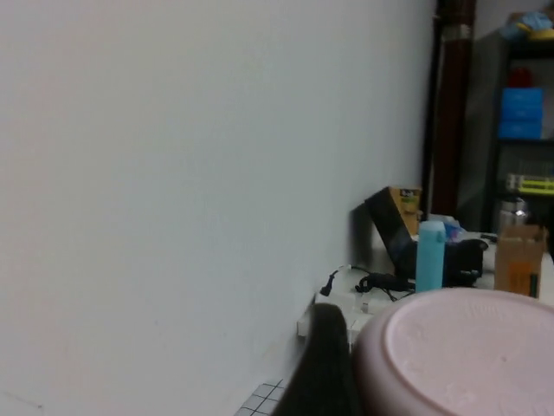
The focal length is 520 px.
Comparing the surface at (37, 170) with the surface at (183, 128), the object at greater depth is the surface at (183, 128).
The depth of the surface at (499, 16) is 266.3 centimetres.
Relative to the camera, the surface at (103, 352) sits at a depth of 60.7 centimetres.
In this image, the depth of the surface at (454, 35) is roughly 266.8 centimetres.
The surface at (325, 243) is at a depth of 129.6 centimetres.
